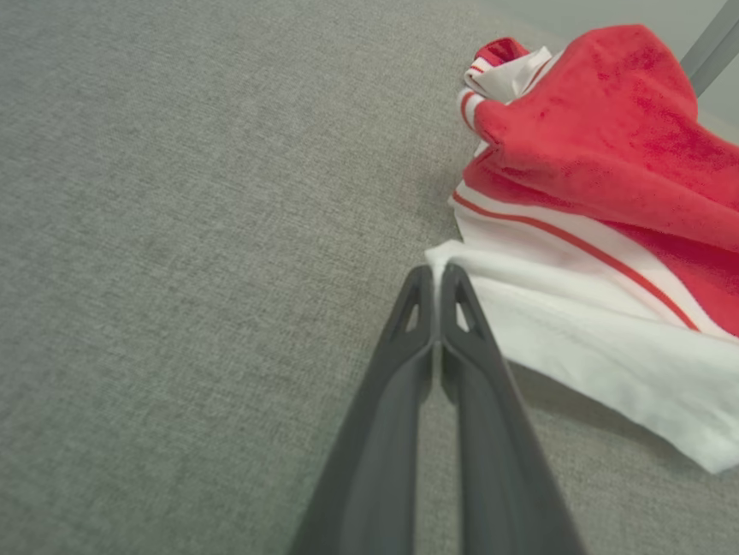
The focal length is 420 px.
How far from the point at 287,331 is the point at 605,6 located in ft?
2.18

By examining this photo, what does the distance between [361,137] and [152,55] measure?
3.79 inches

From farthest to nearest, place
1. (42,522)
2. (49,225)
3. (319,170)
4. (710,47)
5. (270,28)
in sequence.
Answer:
1. (710,47)
2. (270,28)
3. (319,170)
4. (49,225)
5. (42,522)

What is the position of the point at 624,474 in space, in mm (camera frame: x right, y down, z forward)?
(79, 62, 122)

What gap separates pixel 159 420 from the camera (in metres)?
0.11

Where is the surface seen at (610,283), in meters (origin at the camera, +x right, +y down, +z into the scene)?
(0.090, 0.002, 0.146)

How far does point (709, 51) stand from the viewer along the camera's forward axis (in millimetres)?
517

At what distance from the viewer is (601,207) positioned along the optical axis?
0.435ft

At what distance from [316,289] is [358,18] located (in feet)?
0.60

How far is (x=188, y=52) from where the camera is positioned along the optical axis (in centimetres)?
18.8

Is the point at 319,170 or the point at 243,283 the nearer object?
the point at 243,283

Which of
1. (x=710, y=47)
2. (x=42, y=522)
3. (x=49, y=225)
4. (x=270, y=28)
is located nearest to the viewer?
(x=42, y=522)

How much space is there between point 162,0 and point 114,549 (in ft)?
0.76

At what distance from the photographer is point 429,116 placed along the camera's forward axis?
193 millimetres

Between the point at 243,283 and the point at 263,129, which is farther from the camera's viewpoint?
the point at 263,129

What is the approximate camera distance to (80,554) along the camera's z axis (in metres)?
0.10

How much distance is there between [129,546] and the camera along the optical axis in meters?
0.10

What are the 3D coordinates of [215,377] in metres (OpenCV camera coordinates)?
(-0.041, 0.027, 0.120)

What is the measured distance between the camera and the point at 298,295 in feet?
0.44

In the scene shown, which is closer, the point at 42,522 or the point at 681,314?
the point at 42,522

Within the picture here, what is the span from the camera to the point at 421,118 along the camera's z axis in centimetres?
19.0

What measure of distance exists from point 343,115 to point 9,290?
0.13m

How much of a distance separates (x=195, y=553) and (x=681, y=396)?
0.454ft
